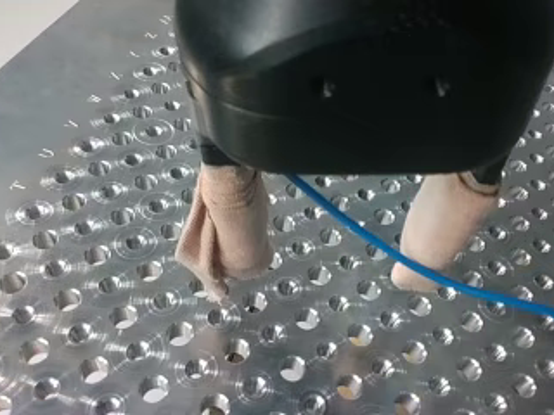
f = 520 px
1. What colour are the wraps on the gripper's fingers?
Pinkish beige
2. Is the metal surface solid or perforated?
The metal surface is perforated with many holes.
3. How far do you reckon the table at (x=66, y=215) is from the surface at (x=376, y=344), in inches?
5.0 inches
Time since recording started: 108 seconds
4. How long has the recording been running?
108 seconds
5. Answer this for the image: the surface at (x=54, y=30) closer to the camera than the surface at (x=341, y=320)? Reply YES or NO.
NO
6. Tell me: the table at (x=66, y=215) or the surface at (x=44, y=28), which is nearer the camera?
the table at (x=66, y=215)
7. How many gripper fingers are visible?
Two gripper fingers are visible.
